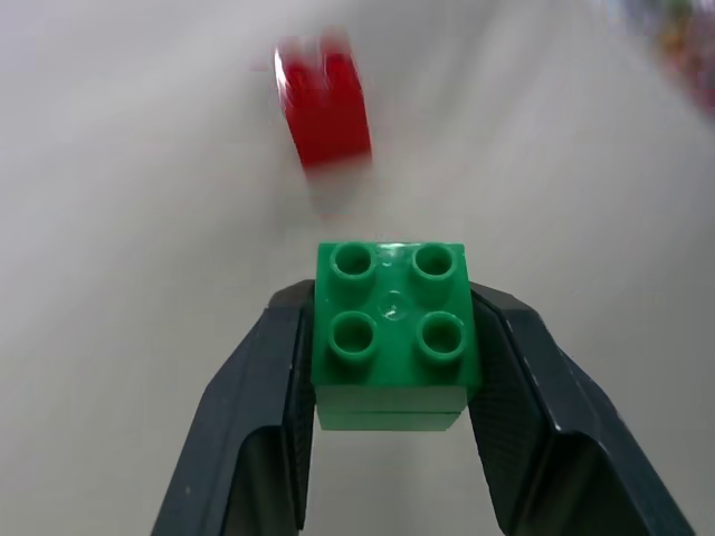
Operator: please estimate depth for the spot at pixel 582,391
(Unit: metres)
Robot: roughly 0.063 m
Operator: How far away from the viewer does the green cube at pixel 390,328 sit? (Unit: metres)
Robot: roughly 0.084 m
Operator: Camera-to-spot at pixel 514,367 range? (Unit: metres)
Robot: roughly 0.068 m
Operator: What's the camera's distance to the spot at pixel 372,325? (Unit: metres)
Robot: roughly 0.081 m
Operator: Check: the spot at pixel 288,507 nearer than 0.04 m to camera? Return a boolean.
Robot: false
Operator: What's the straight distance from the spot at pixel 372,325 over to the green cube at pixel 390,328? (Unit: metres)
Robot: roughly 0.005 m
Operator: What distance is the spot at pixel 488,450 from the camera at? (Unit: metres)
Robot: roughly 0.079 m
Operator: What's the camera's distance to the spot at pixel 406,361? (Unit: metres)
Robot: roughly 0.081 m
